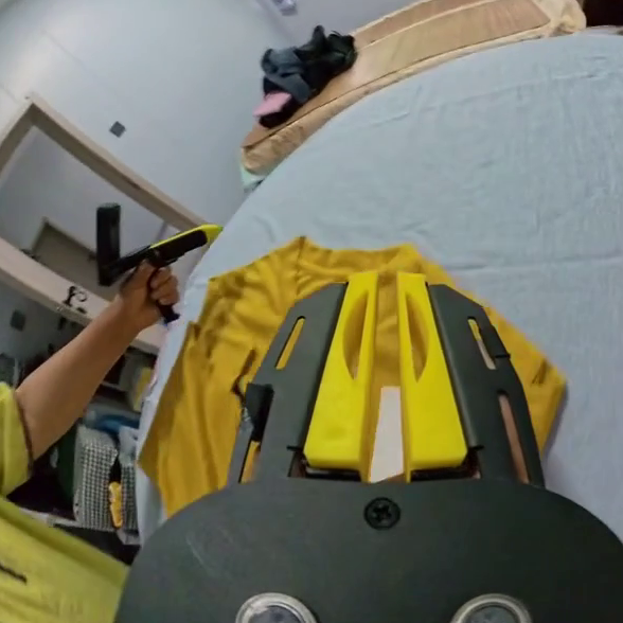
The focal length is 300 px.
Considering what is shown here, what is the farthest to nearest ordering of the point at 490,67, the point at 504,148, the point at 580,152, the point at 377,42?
the point at 377,42 > the point at 490,67 > the point at 504,148 > the point at 580,152

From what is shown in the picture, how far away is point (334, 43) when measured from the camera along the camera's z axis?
1822 millimetres

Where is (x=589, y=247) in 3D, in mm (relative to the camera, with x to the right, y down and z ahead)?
(258, -58, 188)

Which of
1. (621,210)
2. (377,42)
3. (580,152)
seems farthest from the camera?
(377,42)

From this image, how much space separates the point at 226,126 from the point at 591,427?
3.662 metres

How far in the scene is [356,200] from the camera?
1.492 ft

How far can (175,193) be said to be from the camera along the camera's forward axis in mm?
2774

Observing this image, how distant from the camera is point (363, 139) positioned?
0.521 metres

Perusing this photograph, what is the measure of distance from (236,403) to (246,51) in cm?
408.2

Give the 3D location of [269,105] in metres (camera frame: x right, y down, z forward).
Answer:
(-0.420, -1.601, 2.024)

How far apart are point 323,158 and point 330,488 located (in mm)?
654

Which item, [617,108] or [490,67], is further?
[490,67]

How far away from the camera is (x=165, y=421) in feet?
1.947

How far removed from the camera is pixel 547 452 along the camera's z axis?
0.170m

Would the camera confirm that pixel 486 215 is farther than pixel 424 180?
No

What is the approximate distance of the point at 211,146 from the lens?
2.861 metres

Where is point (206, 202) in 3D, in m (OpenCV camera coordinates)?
(-1.158, -1.104, 2.966)

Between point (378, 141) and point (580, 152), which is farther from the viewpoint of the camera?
point (378, 141)

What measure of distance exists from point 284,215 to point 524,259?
474mm

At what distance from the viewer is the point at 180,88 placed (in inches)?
99.39

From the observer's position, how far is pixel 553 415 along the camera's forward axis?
0.171 m

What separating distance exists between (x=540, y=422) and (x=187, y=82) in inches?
150.15

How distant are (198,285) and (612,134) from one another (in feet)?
2.922
